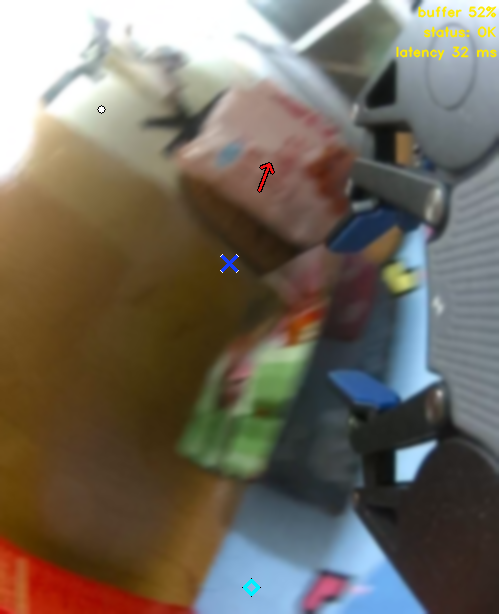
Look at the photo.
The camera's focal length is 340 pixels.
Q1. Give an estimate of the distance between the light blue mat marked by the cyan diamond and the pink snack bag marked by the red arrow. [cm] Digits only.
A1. 41.2

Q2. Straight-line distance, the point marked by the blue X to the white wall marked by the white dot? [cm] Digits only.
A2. 25.4

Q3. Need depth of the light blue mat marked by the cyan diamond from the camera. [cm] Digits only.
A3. 19.4

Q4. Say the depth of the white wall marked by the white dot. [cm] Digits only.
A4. 33.2

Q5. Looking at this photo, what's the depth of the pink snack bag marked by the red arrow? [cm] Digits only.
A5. 35.9

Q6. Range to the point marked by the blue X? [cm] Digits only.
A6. 39.1

